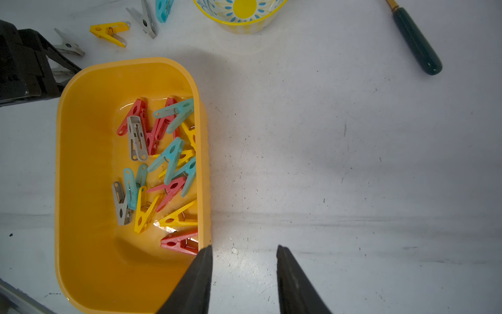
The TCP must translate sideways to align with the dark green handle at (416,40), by twenty centimetres right.
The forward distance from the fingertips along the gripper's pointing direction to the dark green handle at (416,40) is eighteen centimetres.
